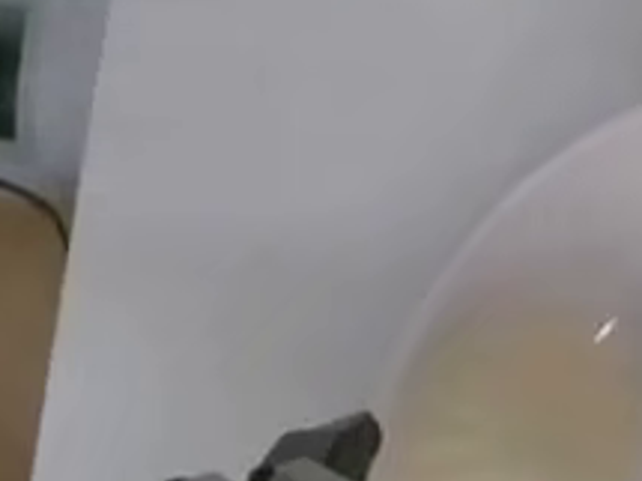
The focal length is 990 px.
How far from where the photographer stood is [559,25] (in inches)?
13.14

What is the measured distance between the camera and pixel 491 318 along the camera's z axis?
317 mm

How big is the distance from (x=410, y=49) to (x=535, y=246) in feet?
0.278

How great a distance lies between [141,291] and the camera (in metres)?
0.362

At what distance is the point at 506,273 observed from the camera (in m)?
0.316

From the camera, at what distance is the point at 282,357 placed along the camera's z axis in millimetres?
350

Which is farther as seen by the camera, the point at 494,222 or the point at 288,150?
the point at 288,150

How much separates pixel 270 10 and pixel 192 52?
0.102ft

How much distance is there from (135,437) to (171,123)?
0.357 ft

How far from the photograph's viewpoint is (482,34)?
0.340 meters

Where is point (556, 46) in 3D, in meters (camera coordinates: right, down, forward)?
(0.082, -0.068, 0.334)

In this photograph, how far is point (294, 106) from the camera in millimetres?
353

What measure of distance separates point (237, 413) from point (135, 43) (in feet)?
0.443

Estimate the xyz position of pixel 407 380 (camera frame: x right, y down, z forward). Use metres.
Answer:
(0.029, 0.045, 0.321)

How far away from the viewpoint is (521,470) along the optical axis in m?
0.317

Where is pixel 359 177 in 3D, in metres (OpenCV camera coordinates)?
(0.015, -0.022, 0.347)

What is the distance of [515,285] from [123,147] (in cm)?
14.7

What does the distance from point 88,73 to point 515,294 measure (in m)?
0.666

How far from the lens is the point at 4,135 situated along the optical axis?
3.031 feet
